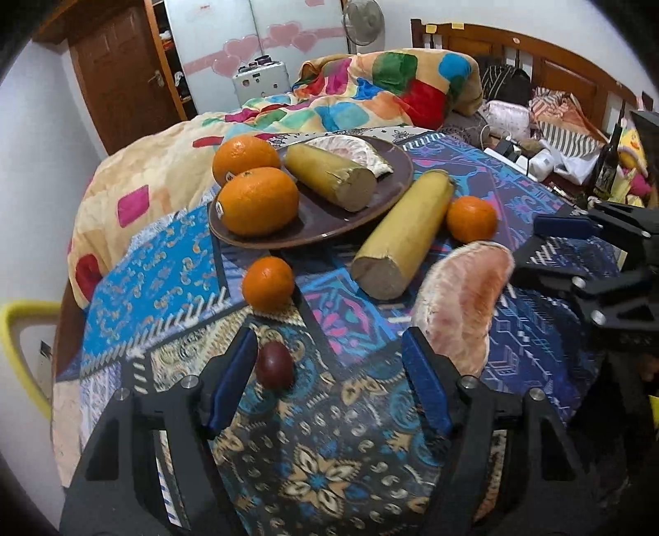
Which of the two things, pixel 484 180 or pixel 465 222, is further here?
pixel 484 180

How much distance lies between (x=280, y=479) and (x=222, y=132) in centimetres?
74.1

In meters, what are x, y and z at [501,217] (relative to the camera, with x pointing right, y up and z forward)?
(0.144, 0.041, 0.175)

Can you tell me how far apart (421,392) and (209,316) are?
143 mm

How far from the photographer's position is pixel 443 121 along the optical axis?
1.708 ft

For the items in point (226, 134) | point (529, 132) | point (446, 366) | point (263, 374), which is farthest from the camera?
point (529, 132)

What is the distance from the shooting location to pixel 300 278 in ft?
0.553

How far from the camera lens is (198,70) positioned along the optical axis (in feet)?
4.068

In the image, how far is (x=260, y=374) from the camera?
116 millimetres

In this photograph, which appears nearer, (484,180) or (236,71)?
(484,180)

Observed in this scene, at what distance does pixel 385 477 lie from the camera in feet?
0.263

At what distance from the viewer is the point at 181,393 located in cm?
6.3

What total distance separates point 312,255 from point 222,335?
0.274 feet

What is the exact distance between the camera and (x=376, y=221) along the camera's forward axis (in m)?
0.191

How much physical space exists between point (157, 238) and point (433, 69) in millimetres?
690

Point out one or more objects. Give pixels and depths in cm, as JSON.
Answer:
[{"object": "dark plum", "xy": [275, 365], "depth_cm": 11.6}, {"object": "patterned bench", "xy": [338, 454], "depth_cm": 9.2}, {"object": "brown plate", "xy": [391, 182], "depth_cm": 20.4}]

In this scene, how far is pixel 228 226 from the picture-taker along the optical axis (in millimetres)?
170

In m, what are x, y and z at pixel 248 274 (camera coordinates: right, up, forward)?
(-0.048, -0.005, 0.146)
